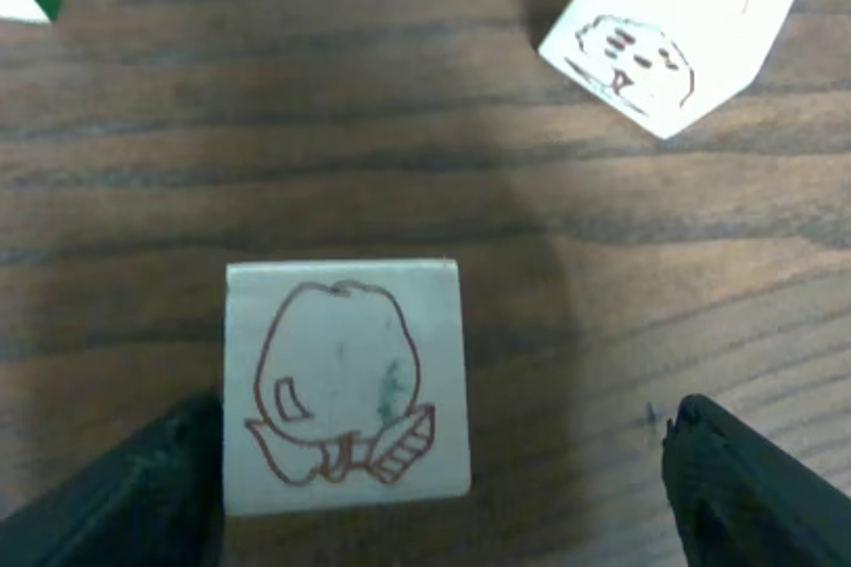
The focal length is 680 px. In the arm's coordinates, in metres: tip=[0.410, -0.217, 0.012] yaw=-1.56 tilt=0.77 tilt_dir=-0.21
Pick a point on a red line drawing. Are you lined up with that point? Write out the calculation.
Red line drawing: at (343, 379)
Spot straight below the gripper: (442, 432)
Error right in the picture ≈ -0.015 m
Error up in the picture ≈ 0.007 m
Picture right, in the arm's axes = (cos(yaw), sin(yaw)) = (cos(-1.56), sin(-1.56)) = (0.011, -1.000)
Picture up, in the arm's axes = (-sin(yaw), cos(yaw)) = (1.000, 0.011)
Move = error right · picture right + error up · picture up = -0.015 · (0.011, -1.000) + 0.007 · (1.000, 0.011) = (0.007, 0.015) m
Target = tip + move = (0.410, -0.217) + (0.007, 0.015) = (0.417, -0.202) m
Distance to move = √(0.007² + 0.015²) = 0.017 m
Lined up (within 0.02 m)? 0.017 < 0.02, so yes
